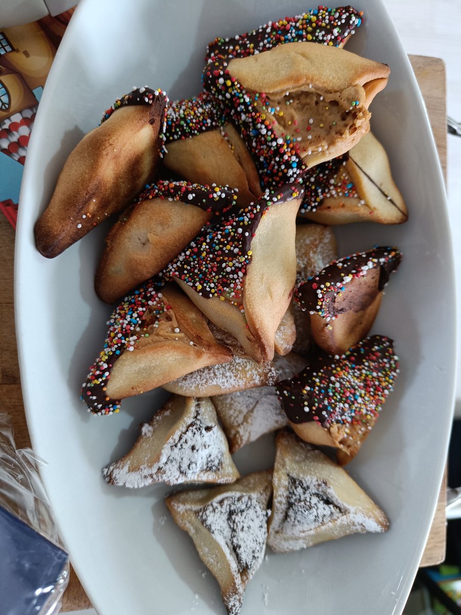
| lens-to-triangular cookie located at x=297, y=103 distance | 28.1cm |
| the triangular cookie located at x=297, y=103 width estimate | 6.9cm |
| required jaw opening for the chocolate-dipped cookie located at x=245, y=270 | 5.7cm |
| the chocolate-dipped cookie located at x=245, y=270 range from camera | 27.2cm |
